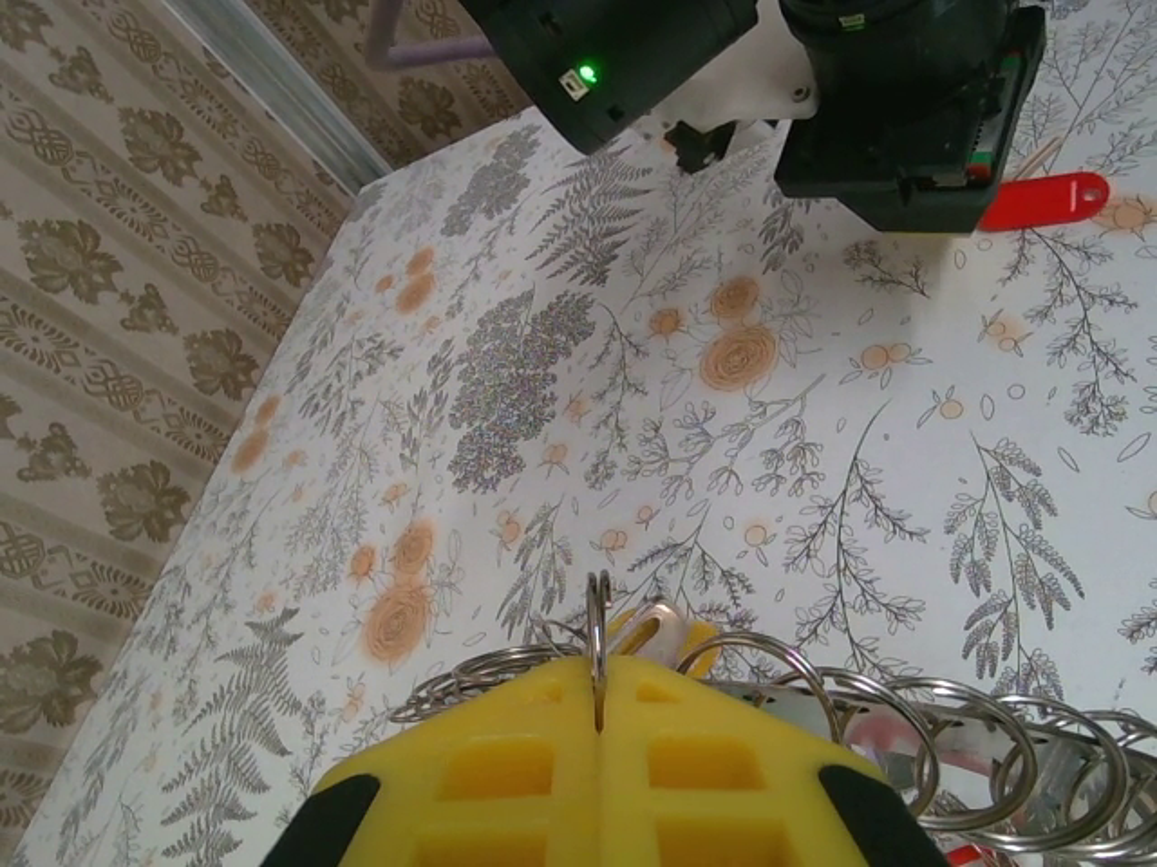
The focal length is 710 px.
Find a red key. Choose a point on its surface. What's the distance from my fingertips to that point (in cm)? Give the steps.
Where the fingertips would meet: at (598, 692), depth ≈ 9.4 cm
Red key: at (1074, 197), depth ≈ 28.6 cm
Ahead = object depth − fingertip depth = 28.6 − 9.4 = 19.2 cm
Right of the fingertips ≈ 19.9 cm
Down from the fingertips ≈ -13.2 cm
Total distance = √(ahead² + right² + down²) = √(19.2² + 19.9² + (-13.2)²) = 30.6 cm
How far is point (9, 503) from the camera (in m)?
0.488
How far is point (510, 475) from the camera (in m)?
0.382
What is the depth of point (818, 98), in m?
0.237
